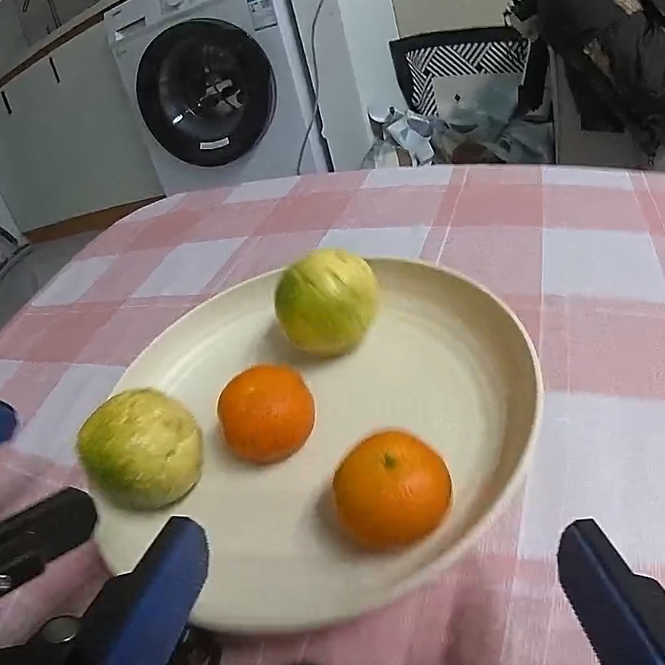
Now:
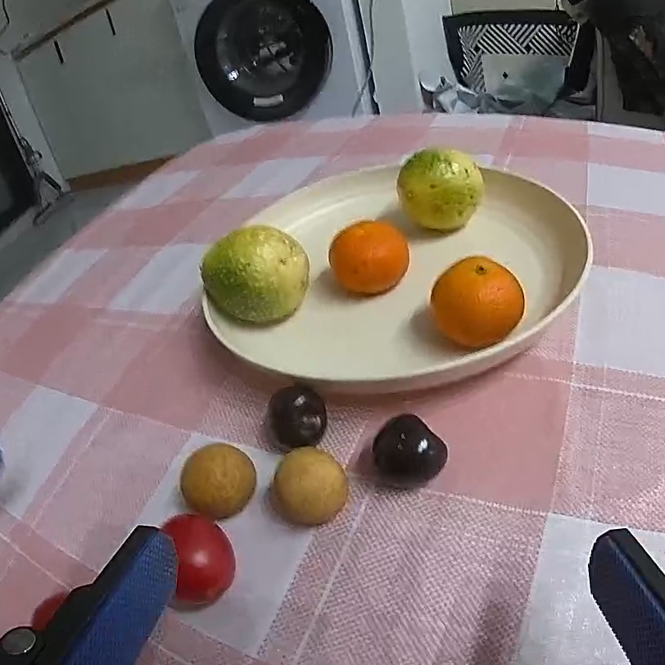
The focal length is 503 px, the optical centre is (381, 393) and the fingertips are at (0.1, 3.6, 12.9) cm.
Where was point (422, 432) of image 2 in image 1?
out of view
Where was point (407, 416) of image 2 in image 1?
out of view
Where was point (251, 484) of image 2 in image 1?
out of view
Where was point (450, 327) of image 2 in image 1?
[356, 531]
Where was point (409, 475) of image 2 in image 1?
out of view
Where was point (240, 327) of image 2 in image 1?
[126, 514]
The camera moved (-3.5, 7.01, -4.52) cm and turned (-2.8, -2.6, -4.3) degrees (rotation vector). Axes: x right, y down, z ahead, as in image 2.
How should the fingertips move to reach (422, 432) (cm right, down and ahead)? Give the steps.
Same point in image 1: out of view, so can't triangulate
Estimated depth ≈ 18.4 cm
Right of the camera = (x - centre x) * depth / focal length = (422 - 381) * 18.4 / 503 = 1.5 cm
Down from the camera = (y - centre y) * depth / focal length = (432 - 393) * 18.4 / 503 = 1.4 cm
From the fingertips = (right, down, depth) - fingertips = (1.5, 1.4, 18.4) - (0.1, 3.6, 12.9) = (1.4, -2.2, 5.5) cm
Between the fingers? no
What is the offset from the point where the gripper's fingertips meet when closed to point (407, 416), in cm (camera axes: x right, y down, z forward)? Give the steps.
Same point in image 1: out of view, so can't triangulate
Estimated depth ≈ 19.1 cm
Right of the camera = (x - centre x) * depth / focal length = (407 - 381) * 19.1 / 503 = 1.0 cm
Down from the camera = (y - centre y) * depth / focal length = (416 - 393) * 19.1 / 503 = 0.9 cm
From the fingertips = (right, down, depth) - fingertips = (1.0, 0.9, 19.1) - (0.1, 3.6, 12.9) = (0.9, -2.7, 6.2) cm
Between the fingers? no
